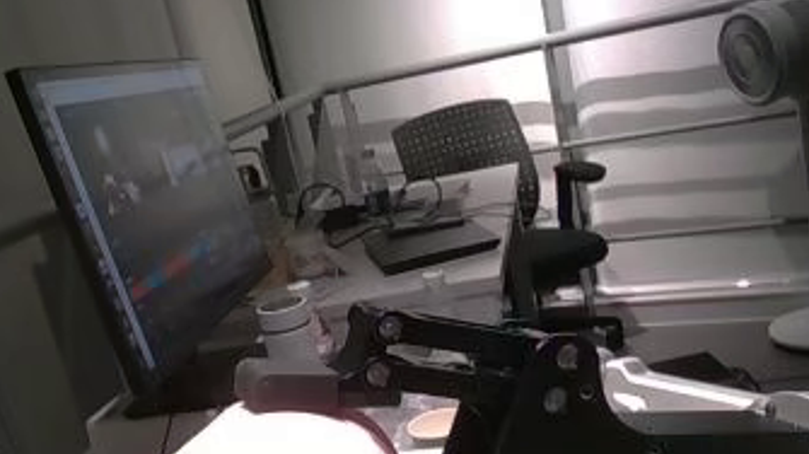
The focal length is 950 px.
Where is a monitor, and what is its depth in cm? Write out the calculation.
Location: (126, 134)
Edges: (101, 66), (207, 336)
Size in pixels = sqrt((207 - 101)^2 + (336 - 66)^2) = 290 px
Actual size ≈ 37.4 cm
Distance = focal length * actual size / size in pixels = 950 * 37.4 / 290 = 122.5 cm
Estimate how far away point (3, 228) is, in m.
1.204
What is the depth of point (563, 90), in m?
3.175
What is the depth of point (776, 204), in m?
3.119
